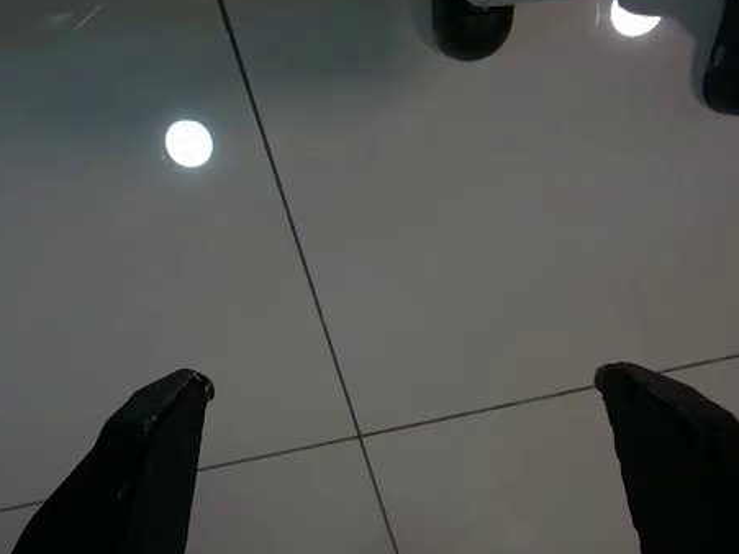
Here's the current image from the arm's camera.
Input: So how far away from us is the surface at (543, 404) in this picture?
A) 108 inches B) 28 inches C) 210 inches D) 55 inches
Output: B
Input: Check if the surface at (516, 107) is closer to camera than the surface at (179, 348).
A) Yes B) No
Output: A
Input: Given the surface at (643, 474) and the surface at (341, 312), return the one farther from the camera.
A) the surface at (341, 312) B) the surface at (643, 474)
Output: A
